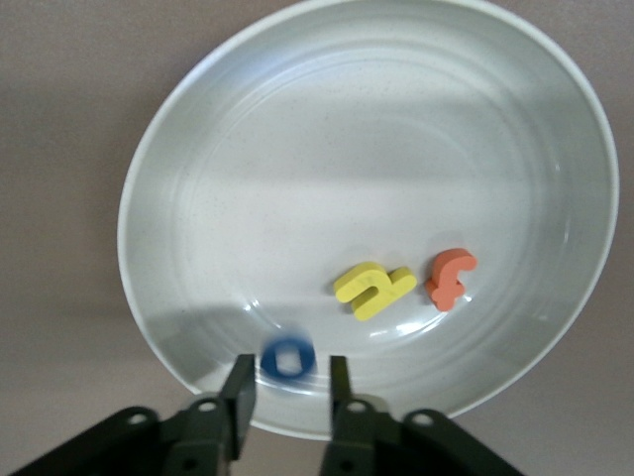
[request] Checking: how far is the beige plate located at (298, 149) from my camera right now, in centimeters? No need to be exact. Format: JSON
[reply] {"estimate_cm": 15}
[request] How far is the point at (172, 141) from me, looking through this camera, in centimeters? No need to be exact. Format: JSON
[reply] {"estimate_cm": 13}
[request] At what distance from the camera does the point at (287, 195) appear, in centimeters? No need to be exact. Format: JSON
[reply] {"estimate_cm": 16}
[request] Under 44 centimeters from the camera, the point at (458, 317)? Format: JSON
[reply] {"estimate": true}
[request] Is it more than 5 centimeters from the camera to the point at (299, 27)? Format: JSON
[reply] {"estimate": true}
